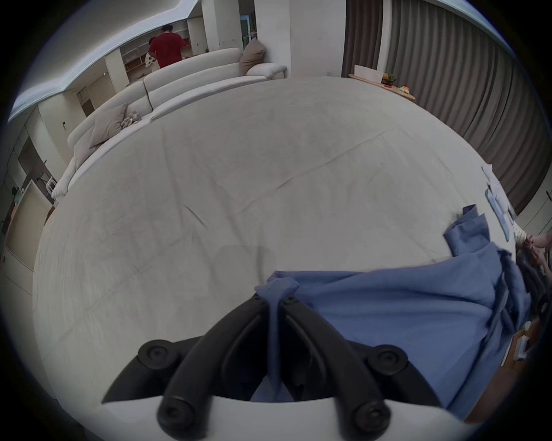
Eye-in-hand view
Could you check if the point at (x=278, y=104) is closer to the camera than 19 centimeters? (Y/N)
N
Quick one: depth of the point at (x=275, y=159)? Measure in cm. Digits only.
19.9
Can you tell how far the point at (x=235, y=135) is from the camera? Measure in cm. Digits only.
24.2
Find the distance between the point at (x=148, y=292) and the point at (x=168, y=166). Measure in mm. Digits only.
188
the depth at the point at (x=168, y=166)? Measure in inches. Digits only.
8.3
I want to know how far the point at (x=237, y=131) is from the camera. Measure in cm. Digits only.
25.0
